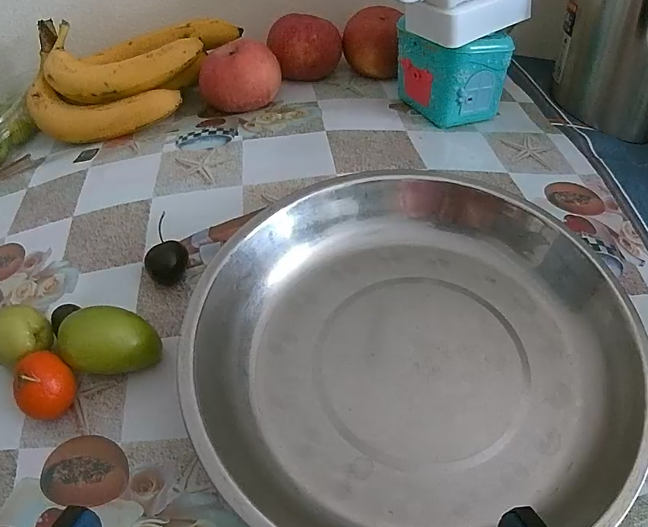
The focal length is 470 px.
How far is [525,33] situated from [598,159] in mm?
244

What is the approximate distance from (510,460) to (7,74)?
63.5cm

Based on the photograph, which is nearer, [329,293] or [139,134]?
[329,293]

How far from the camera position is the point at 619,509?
0.142 meters

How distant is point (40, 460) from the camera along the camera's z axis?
0.195 metres

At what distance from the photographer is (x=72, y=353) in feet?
0.681

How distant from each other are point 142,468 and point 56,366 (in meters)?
0.069

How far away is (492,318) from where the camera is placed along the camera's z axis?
0.808 feet

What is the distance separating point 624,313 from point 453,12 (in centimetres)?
22.5

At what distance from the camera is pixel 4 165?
1.320ft

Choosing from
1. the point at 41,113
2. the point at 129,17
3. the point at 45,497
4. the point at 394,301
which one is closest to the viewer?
the point at 45,497

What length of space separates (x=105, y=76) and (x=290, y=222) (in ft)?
0.833

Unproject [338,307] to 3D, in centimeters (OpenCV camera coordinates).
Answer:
(0.8, 2.4, 25.2)

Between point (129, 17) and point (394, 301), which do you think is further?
point (129, 17)

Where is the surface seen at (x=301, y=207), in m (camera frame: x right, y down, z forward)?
(-0.012, -0.032, 0.266)

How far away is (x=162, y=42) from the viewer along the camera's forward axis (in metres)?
0.405

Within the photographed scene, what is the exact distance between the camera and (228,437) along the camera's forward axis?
184 mm

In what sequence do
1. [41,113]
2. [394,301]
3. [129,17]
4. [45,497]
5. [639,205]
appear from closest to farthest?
[45,497] → [394,301] → [639,205] → [41,113] → [129,17]

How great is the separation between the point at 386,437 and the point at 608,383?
0.122m

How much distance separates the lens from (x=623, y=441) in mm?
173

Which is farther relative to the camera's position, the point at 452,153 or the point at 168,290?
the point at 452,153

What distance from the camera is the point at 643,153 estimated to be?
15.14 inches

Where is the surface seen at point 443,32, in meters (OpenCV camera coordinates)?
(0.086, -0.172, 0.302)
